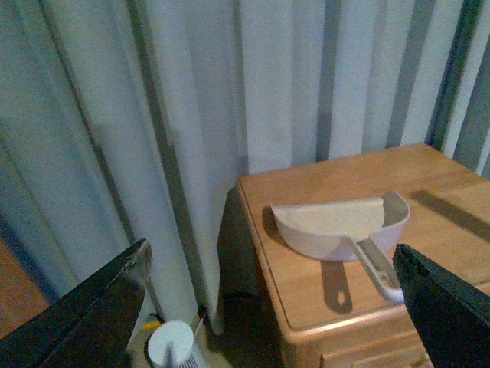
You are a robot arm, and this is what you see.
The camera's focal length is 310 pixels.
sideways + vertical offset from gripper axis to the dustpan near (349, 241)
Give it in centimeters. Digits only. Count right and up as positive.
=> 13.6, -20.4
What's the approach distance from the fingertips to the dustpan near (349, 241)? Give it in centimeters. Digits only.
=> 25.0
